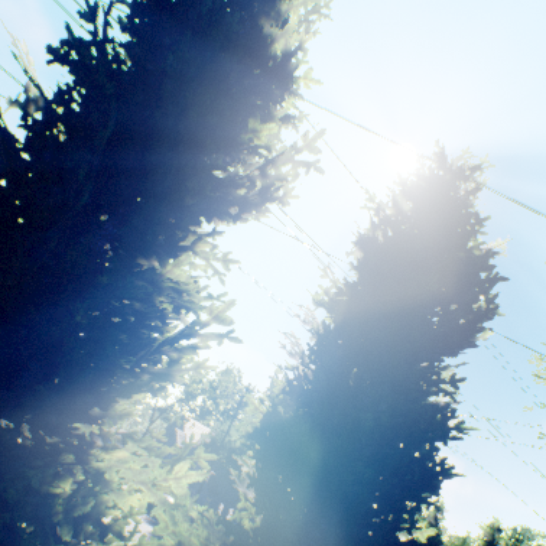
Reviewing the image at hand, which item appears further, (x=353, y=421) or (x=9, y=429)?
(x=353, y=421)

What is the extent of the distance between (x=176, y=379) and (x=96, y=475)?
1.45 m

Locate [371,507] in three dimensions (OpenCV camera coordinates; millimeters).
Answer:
(1584, 3741, 6855)

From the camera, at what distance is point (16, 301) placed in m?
4.17

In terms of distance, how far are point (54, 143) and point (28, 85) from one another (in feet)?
4.08

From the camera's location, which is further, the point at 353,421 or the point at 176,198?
the point at 353,421

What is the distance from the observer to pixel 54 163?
5.28 m

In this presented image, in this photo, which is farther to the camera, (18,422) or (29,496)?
(18,422)

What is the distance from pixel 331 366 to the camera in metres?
8.32

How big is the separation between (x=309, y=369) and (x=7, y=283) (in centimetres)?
569

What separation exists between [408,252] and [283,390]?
383 cm

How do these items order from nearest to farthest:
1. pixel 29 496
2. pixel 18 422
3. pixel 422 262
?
pixel 29 496, pixel 18 422, pixel 422 262

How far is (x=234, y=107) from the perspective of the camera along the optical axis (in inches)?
229

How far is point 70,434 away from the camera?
215 inches

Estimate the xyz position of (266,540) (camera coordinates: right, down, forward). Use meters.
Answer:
(-0.08, 3.62, 5.81)

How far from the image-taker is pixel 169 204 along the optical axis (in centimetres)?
522

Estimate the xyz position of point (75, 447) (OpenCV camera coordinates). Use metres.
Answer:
(-1.90, 1.70, 4.38)

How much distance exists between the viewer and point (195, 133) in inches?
214

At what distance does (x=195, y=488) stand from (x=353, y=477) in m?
52.5

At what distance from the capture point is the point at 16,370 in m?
4.48

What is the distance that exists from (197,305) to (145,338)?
0.90 meters

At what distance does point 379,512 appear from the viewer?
7.21 m

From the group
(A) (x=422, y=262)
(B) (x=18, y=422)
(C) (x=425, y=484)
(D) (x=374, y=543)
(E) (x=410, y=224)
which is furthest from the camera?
(E) (x=410, y=224)
